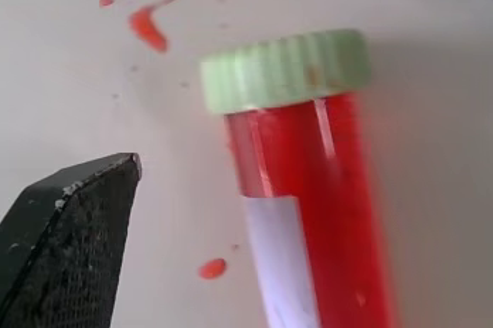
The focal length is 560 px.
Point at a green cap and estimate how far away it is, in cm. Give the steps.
Pixel: (269, 74)
Edges: (204, 87), (367, 55)
Apparent size = √((367 - 204)² + (87 - 55)²) = 166 px
Actual size ≈ 3.4 cm
Depth = focal length · actual size / apparent size = 560 · 3.4 / 166 = 11.5 cm
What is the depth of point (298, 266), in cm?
11.3
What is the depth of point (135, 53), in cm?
12.6
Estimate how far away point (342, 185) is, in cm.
11.4
